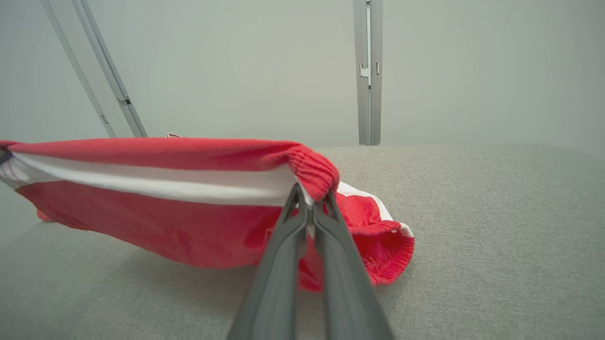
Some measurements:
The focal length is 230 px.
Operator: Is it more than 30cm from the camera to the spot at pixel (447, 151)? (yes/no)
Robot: yes
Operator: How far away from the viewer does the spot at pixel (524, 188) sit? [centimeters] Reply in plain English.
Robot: Looks like 30.9cm.
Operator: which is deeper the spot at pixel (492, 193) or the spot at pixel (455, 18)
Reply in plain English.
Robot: The spot at pixel (455, 18) is farther.
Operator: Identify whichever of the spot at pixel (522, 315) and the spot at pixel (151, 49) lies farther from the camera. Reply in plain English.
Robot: It's the spot at pixel (151, 49).
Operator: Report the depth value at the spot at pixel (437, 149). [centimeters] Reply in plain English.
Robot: Around 44.7cm.
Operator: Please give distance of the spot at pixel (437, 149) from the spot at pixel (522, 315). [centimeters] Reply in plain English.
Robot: approx 31.8cm
